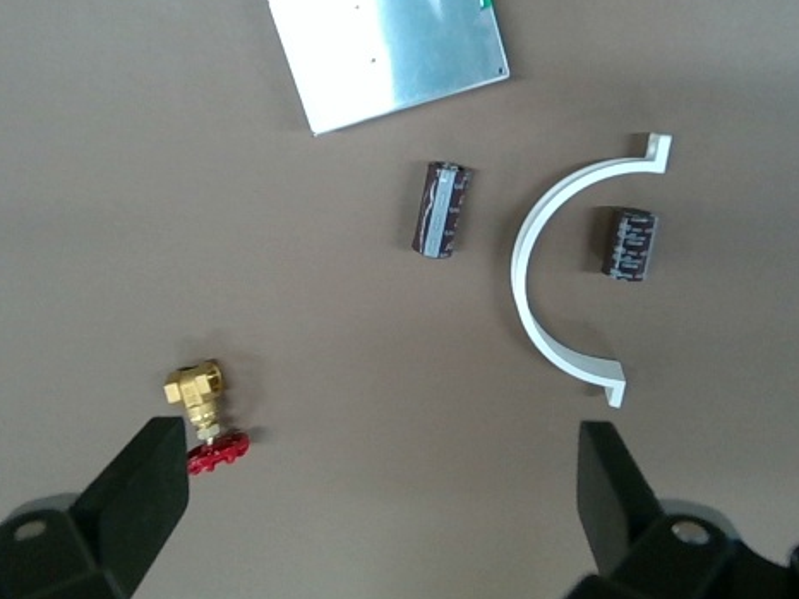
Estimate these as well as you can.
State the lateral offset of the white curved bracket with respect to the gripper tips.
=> 13.5 centimeters to the right.
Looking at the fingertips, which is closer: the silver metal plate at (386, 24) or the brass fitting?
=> The silver metal plate.
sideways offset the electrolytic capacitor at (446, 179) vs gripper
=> 2.5 centimeters to the right.
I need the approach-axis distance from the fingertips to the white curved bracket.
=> Approx. 31.3 centimeters.
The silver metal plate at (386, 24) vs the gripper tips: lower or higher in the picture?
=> Higher.
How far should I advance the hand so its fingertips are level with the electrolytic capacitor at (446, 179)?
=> Approx. 28.2 centimeters.
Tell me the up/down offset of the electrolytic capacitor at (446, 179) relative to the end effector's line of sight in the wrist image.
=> 5.5 centimeters up.
